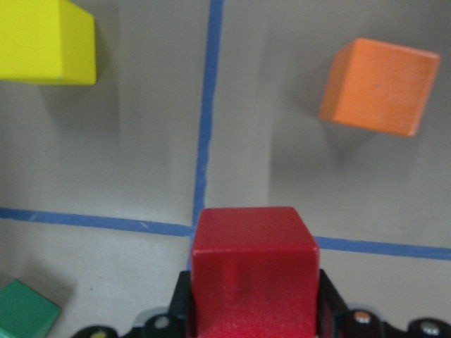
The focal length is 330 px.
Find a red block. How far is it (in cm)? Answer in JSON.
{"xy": [256, 255], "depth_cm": 12.8}
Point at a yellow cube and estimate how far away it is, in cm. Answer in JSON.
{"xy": [47, 35], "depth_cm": 19.6}
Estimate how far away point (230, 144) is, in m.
0.249
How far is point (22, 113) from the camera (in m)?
0.254
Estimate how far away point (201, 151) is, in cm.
25.1
